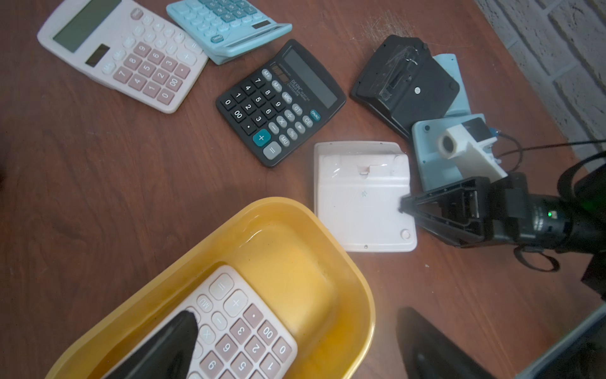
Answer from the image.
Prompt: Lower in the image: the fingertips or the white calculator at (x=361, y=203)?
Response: The fingertips

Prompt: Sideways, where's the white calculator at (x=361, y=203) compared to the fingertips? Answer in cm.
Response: Right: 7.7 centimetres

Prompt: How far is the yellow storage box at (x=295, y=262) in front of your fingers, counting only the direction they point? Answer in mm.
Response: 130 millimetres

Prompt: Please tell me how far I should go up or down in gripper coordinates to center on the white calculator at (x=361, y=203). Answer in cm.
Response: Down: 3.9 centimetres

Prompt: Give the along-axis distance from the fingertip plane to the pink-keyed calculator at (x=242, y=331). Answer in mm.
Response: 66 millimetres

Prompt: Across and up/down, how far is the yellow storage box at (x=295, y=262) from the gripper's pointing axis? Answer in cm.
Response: Left: 0.3 centimetres; down: 9.3 centimetres

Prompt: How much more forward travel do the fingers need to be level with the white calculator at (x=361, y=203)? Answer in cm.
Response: 16.6 centimetres

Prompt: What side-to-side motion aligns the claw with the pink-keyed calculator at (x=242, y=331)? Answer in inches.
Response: Left: 2.1 inches

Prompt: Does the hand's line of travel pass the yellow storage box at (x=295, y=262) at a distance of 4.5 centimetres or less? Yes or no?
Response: No

